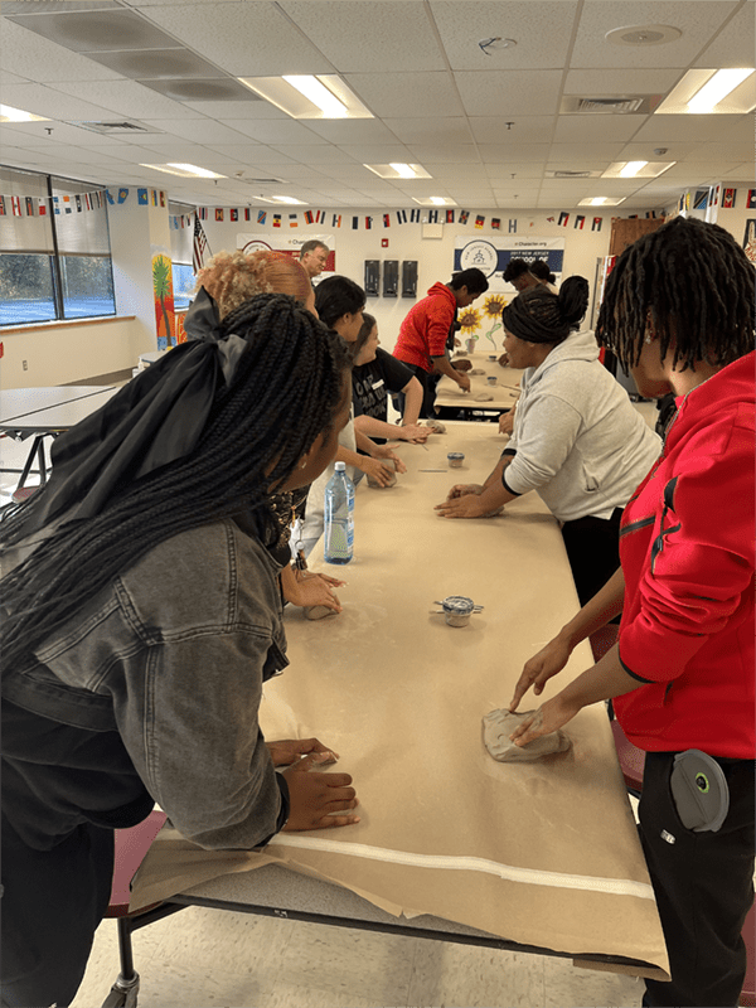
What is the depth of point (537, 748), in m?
1.102
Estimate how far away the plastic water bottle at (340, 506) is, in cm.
182.8
